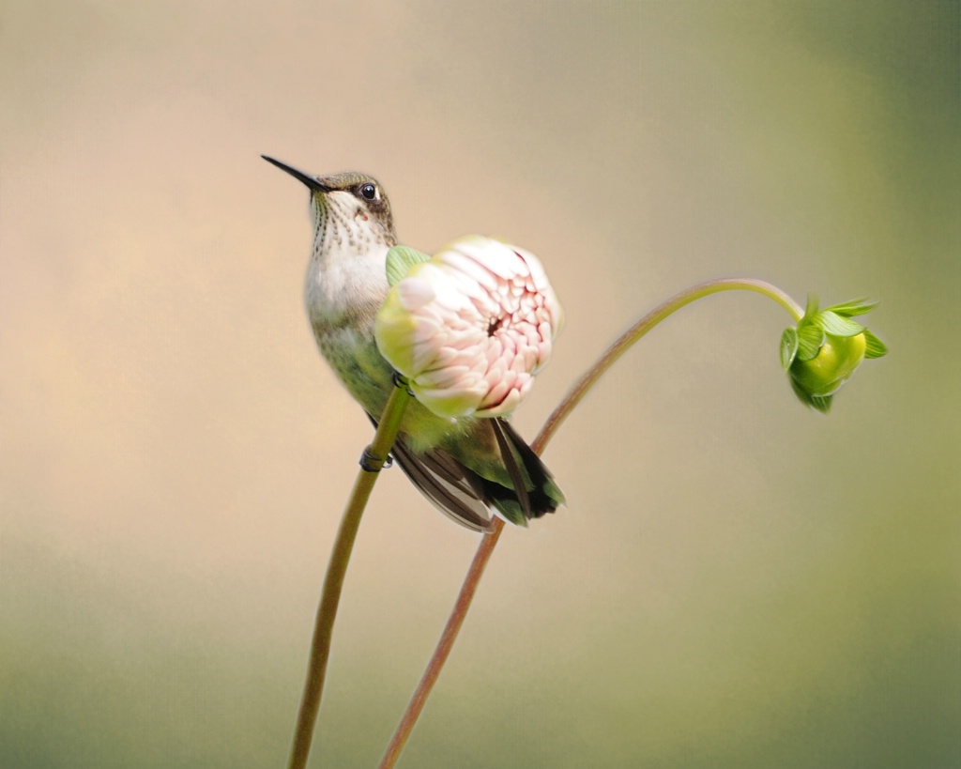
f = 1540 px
* **the hummingbird real-world length:** 8.5 centimeters
* **the pale pink dahlia flower depth:** 23.6 centimeters
* **the curved green stem @ (537, 447) depth (from camera):** 29.0 centimeters
* **the hummingbird z distance from camera:** 28.1 centimeters
